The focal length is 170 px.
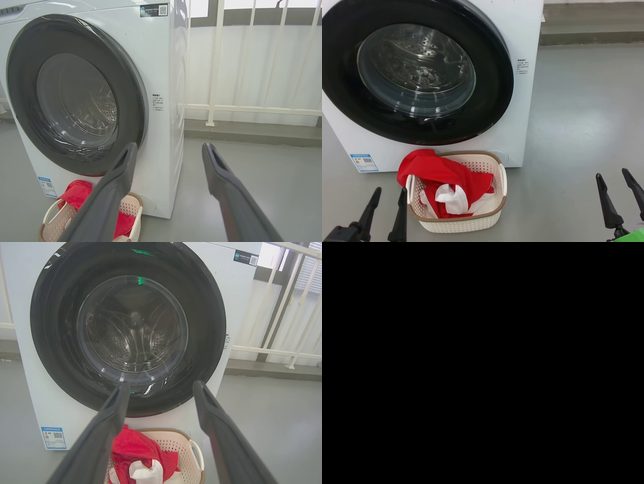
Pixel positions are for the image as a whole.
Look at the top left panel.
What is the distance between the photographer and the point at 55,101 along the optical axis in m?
0.613

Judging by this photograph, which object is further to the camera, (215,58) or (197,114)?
(197,114)

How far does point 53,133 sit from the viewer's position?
0.597 m

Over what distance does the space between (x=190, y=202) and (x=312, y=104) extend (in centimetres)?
126.8

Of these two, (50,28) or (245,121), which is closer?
(50,28)

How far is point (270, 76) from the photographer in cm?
123.7

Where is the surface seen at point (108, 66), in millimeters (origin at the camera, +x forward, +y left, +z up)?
(432, 135, 137)

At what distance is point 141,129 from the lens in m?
0.458

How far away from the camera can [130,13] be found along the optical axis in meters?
0.414

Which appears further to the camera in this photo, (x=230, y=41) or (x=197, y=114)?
(x=197, y=114)

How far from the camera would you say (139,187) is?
0.593 m

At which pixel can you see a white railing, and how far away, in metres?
(278, 111), 1.266 metres

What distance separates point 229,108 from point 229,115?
0.363ft

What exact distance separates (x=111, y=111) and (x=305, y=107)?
147.9cm

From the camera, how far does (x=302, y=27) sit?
110.2 centimetres

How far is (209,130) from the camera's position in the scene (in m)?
1.305

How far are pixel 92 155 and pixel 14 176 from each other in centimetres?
77.9

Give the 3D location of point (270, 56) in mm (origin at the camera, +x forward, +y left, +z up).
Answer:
(1227, -810, 476)
